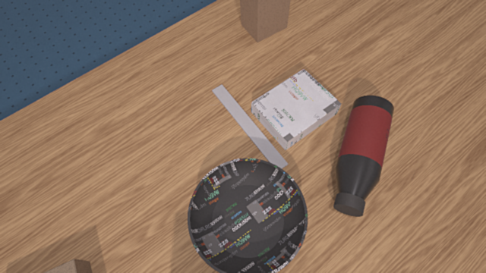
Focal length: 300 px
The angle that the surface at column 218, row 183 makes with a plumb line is 41 deg.
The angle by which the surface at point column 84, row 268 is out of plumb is 0 deg.
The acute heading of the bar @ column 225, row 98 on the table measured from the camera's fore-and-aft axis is 31 deg.
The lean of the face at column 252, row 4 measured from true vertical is 0 deg.
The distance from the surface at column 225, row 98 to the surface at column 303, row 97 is 10 centimetres.
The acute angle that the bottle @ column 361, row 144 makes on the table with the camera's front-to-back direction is 25 deg.
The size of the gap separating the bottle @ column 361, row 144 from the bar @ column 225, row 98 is 5 centimetres.
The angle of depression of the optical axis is 63 deg.
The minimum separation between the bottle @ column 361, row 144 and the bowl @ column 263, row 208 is 3 centimetres.
